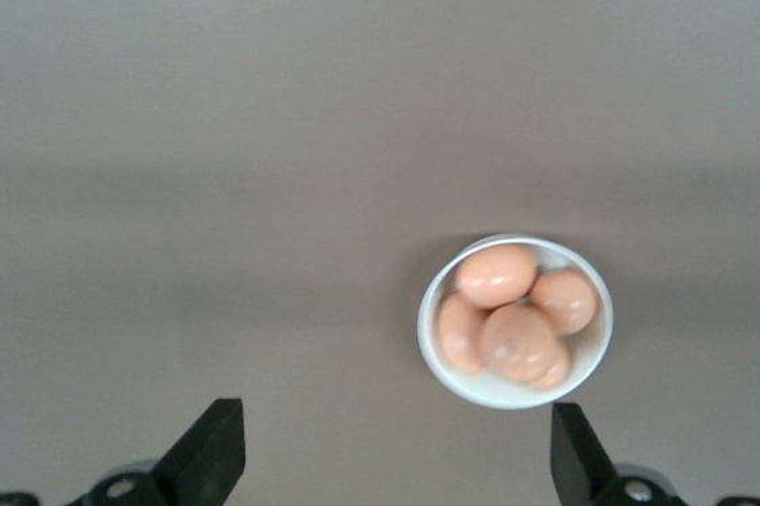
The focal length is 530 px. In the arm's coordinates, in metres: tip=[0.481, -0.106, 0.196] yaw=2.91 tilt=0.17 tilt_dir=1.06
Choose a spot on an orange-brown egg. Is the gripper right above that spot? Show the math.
Orange-brown egg: at (458, 322)
Spot straight below the gripper: (430, 231)
Gap right in the image: about 0.019 m
Gap up in the image: about -0.049 m
Image right, in the arm's axes = (cos(yaw), sin(yaw)) = (cos(2.91), sin(2.91)) = (-0.973, 0.230)
Image up, in the arm's axes = (-sin(yaw), cos(yaw)) = (-0.230, -0.973)
Move = gap right * image right + gap up * image up = 0.019 * (-0.973, 0.230) + (-0.049) * (-0.230, -0.973) = (-0.007, 0.052) m
New position = tip + move = (0.481, -0.106) + (-0.007, 0.052) = (0.474, -0.054) m
Distance to move = sqrt((-0.007)^2 + 0.052^2) = 0.052 m
Lined up (within 0.02 m)? 0.052 >= 0.02, so no
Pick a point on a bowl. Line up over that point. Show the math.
Bowl: at (489, 390)
Spot straight below the gripper: (430, 231)
Gap right in the image: about 0.039 m
Gap up in the image: about -0.098 m
Image right, in the arm's axes = (cos(yaw), sin(yaw)) = (cos(2.91), sin(2.91)) = (-0.973, 0.230)
Image up, in the arm's axes = (-sin(yaw), cos(yaw)) = (-0.230, -0.973)
Move = gap right * image right + gap up * image up = 0.039 * (-0.973, 0.230) + (-0.098) * (-0.230, -0.973) = (-0.015, 0.104) m
New position = tip + move = (0.481, -0.106) + (-0.015, 0.104) = (0.466, -0.002) m
Distance to move = sqrt((-0.015)^2 + 0.104^2) = 0.105 m
Lined up to begin with (within 0.02 m)? 0.105 >= 0.02, so no
